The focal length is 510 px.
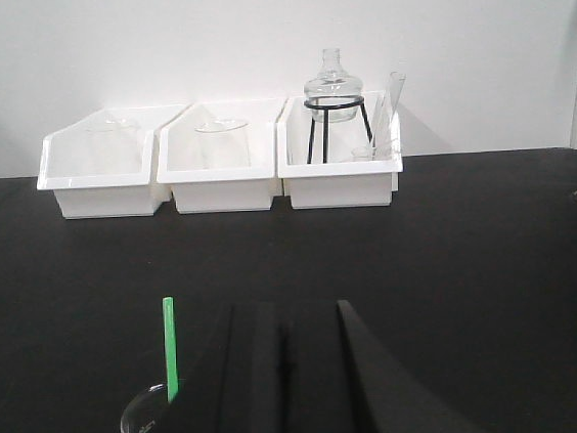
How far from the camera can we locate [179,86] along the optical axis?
824mm

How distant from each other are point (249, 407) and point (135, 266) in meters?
0.505

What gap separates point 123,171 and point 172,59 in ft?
0.644

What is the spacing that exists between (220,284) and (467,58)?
0.533 m

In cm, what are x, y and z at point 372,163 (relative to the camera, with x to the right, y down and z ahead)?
(10.3, -6.5, 61.6)

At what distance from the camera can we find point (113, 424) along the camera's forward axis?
1.139ft

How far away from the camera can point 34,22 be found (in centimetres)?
80.0

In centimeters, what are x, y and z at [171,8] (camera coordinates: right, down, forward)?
(-18.1, -32.1, 77.6)

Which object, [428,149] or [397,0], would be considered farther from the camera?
[428,149]

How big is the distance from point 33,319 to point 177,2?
52.3cm

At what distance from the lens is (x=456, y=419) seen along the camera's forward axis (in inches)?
2.86

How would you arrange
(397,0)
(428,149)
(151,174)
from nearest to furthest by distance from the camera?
(151,174) → (397,0) → (428,149)

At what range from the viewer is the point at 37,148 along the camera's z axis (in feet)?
2.911

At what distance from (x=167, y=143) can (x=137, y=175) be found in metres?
0.056

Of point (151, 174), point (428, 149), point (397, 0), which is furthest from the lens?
point (428, 149)

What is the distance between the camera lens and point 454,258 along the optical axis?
517mm

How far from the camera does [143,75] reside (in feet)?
2.692

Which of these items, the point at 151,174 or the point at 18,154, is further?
the point at 18,154

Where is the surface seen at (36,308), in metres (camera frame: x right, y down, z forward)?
(-0.244, 0.089, 0.492)

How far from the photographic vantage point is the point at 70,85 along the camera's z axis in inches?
32.94

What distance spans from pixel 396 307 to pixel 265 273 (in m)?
0.139

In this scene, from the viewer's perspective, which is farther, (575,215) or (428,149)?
(428,149)

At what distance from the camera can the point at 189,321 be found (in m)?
0.450
